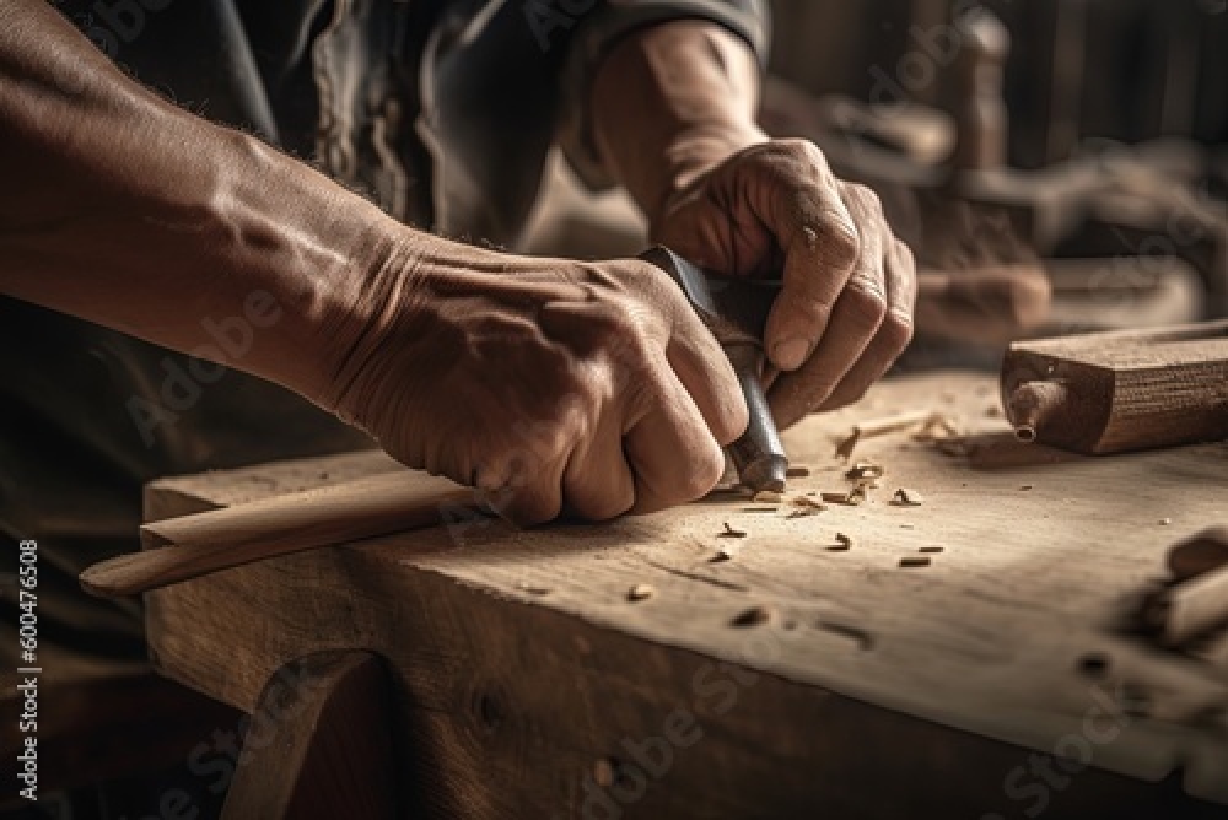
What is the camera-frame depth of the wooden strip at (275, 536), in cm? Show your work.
Edges: (78, 579), (470, 489)
Physical size across the line of sight ≈ 12.5 cm
Size in pixels = sqrt((470 - 78)^2 + (579 - 489)^2) = 402 px
Focal length ≈ 1990 px
Depth = focal length * physical size / size in pixels = 1990 * 12.5 / 402 = 61.9 cm
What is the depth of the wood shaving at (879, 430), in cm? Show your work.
Edges: (835, 456), (934, 411)
Physical size across the line of sight ≈ 4.1 cm
Size in pixels = sqrt((934 - 835)^2 + (456 - 411)^2) = 109 px
Depth = focal length * physical size / size in pixels = 1990 * 4.1 / 109 = 74.9 cm
